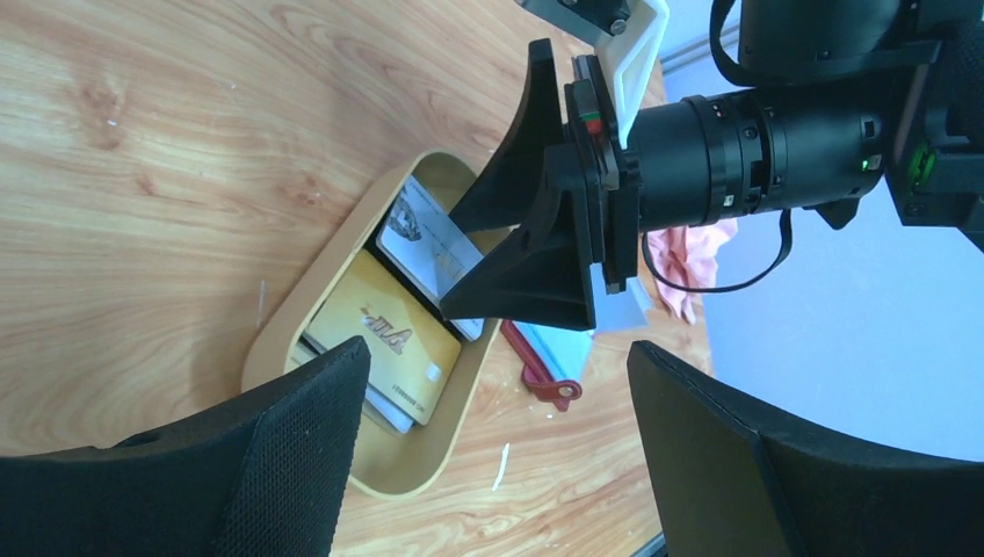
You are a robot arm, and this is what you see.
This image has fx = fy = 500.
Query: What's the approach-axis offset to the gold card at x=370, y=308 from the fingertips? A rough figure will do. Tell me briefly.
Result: Around 7 centimetres to go.
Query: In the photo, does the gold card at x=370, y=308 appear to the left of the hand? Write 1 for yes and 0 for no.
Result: 1
